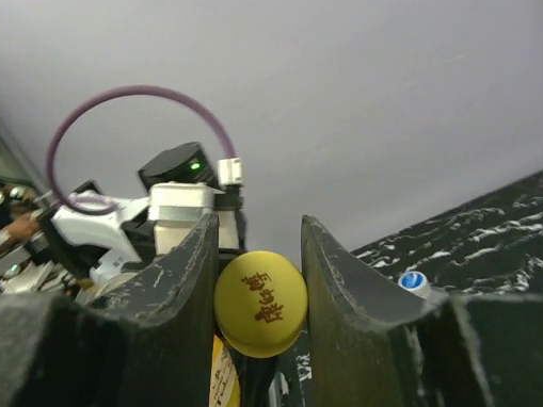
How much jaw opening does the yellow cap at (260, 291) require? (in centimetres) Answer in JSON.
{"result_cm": 3}

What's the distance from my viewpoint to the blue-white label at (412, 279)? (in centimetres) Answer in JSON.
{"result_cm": 46}

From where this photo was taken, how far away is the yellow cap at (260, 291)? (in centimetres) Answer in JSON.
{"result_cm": 12}

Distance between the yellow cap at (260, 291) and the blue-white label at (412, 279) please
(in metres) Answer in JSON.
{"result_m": 0.38}

